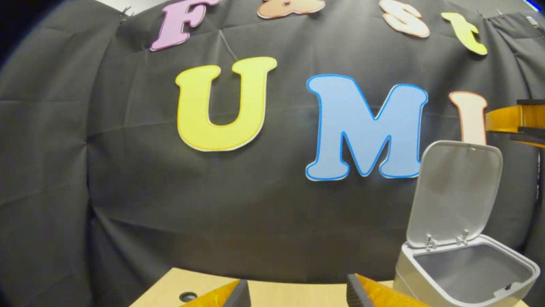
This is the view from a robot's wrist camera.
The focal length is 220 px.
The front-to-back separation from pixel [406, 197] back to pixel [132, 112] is 16 centimetres.
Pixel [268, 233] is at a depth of 63 centimetres.
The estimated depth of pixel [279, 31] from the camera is 69 centimetres.
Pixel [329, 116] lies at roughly 63 centimetres from the camera.
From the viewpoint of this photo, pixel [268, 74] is 68 centimetres away.
